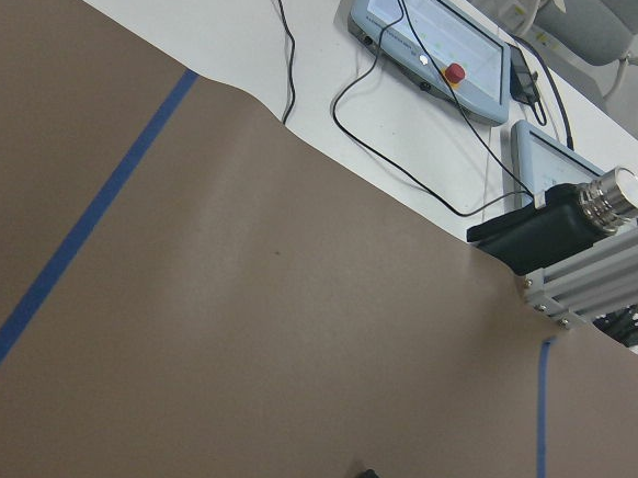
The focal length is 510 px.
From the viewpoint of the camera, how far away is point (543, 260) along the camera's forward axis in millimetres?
502

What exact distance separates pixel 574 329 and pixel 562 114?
0.568 metres

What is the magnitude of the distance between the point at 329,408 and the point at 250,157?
7.83 inches

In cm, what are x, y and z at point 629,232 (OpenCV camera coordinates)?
(26.0, -0.5, 42.4)

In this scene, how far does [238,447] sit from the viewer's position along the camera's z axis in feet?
0.991

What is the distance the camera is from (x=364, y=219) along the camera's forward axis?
439 millimetres

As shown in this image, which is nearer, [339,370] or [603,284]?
[339,370]

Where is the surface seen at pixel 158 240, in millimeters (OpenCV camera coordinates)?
(-105, 1, 334)

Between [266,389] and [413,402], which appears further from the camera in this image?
[413,402]

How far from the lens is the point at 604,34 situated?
1919 millimetres

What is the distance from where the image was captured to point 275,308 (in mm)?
357

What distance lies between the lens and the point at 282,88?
0.620 meters

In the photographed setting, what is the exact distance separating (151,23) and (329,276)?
0.367m

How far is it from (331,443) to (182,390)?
0.343 ft

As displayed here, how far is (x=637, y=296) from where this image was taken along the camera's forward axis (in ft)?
1.458

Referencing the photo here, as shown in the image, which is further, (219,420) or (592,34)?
(592,34)

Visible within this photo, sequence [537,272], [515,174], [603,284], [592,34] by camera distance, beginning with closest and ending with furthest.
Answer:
[603,284] → [537,272] → [515,174] → [592,34]

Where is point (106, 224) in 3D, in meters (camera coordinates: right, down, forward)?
(-0.133, -0.009, 0.321)

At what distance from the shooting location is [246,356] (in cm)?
33.0

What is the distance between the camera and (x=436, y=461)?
14.41 inches

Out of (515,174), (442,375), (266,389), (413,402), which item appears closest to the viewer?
(266,389)

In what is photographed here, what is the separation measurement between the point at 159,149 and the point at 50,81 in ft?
0.266

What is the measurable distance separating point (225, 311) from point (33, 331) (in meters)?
0.111
